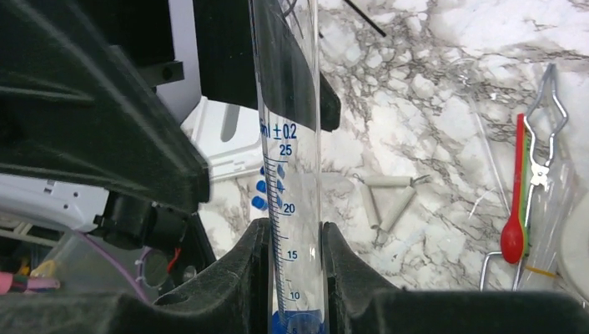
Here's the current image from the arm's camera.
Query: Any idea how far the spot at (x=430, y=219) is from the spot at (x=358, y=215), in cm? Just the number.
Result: 8.4
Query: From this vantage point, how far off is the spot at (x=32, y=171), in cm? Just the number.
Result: 10.8
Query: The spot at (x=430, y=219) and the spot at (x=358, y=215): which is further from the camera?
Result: spot at (x=358, y=215)
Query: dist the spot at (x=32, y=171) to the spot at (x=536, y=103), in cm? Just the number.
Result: 38.9
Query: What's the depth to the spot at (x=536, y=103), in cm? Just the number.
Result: 33.7
